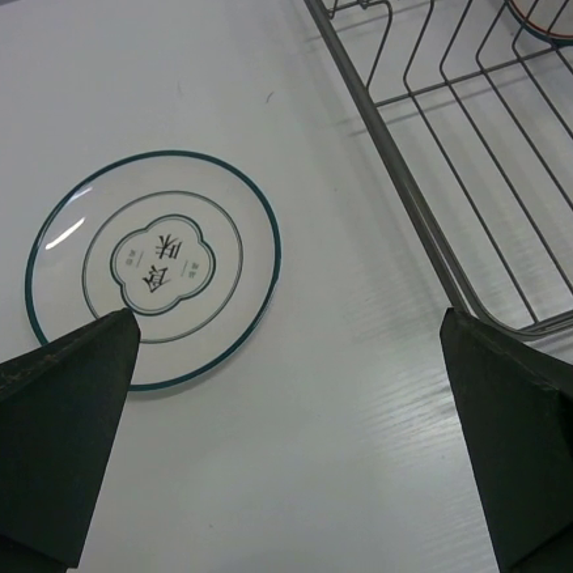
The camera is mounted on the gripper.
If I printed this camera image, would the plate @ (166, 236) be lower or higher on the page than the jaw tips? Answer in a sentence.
In the camera image, the plate @ (166, 236) appears higher than the jaw tips.
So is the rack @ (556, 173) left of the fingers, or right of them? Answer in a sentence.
For the rack @ (556, 173), it's right.
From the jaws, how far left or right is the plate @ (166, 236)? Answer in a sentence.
It's 97 mm to the left.
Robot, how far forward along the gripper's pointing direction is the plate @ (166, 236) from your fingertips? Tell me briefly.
Around 174 mm to go.
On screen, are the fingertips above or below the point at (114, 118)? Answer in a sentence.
In the photo, the fingertips are below the point at (114, 118).
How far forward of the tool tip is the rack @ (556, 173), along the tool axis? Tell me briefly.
Looks like 206 mm.
